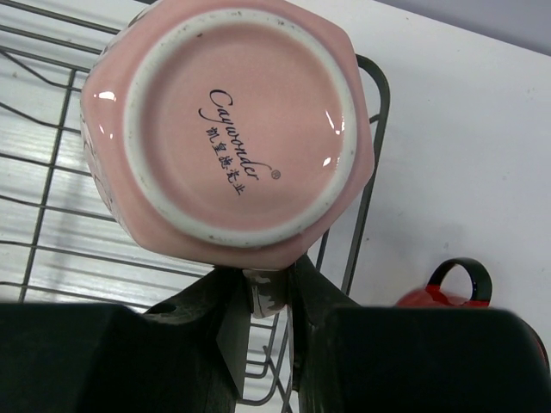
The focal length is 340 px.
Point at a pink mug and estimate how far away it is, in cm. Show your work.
Pixel: (228, 148)
Edges: (83, 134), (370, 134)
Apparent size = 370 - 83 = 287 px
True size ~ 7.9 cm
Distance = focal length * true size / apparent size = 340 * 7.9 / 287 = 9.4 cm
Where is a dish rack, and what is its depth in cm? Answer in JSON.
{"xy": [65, 253], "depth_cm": 27.0}
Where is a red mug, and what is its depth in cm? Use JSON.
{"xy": [431, 296], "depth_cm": 28.6}
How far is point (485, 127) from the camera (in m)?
0.322
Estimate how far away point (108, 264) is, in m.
0.275
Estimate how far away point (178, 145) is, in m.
0.089
